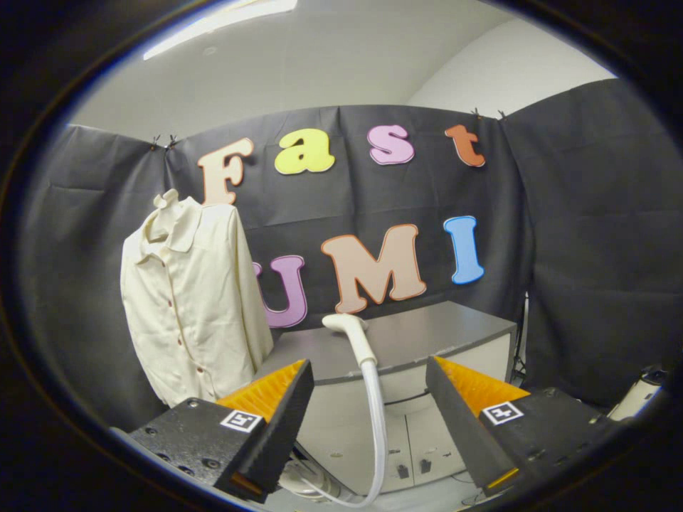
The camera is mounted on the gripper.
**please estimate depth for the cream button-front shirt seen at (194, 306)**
39.5 centimeters

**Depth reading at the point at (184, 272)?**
40.6 centimeters

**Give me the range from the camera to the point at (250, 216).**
79.6 centimeters

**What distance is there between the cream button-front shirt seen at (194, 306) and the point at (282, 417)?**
42.7 centimeters

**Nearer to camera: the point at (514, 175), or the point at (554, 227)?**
The point at (554, 227)

